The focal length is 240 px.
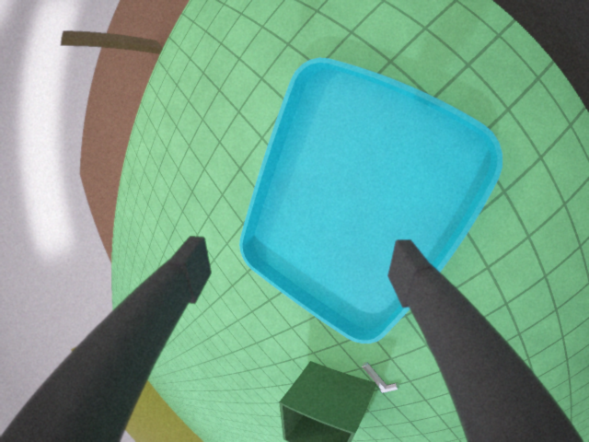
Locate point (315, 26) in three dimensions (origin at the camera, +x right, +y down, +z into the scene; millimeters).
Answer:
(17, -161, 152)

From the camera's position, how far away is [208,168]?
0.830 ft

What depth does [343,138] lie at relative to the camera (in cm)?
16.7

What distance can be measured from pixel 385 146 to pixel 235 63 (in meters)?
0.169

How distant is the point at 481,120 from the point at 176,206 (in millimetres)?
351

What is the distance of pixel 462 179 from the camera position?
131 mm

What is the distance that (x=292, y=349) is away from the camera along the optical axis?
262 millimetres

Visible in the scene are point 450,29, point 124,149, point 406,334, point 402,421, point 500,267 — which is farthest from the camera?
point 124,149

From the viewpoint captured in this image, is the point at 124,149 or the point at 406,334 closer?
the point at 406,334

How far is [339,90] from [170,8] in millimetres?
2358

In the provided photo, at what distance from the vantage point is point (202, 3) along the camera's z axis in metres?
0.198

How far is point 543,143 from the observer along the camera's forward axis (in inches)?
3.65

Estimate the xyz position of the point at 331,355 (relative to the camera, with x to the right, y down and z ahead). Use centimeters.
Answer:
(4.1, 14.8, 23.3)

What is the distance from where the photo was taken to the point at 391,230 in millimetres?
167

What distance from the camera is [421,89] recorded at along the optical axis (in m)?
0.131

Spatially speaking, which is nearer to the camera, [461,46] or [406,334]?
[461,46]

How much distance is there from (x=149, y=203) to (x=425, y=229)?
393 millimetres

